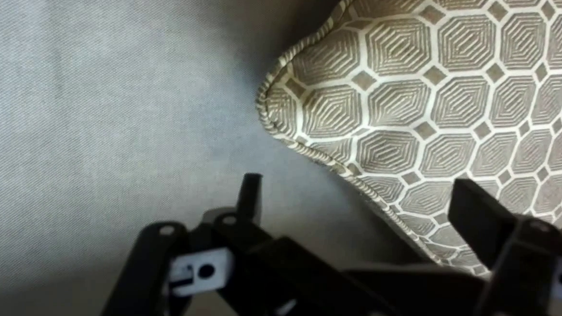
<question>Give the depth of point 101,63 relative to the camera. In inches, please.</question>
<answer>around 9.6 inches</answer>
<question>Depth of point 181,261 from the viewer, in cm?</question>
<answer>around 10.5 centimetres</answer>
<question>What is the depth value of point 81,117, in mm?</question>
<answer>around 246 millimetres</answer>
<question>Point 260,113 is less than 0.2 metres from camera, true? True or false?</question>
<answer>false</answer>
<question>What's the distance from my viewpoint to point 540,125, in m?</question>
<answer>around 0.302 metres</answer>
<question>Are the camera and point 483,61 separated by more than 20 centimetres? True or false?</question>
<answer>true</answer>
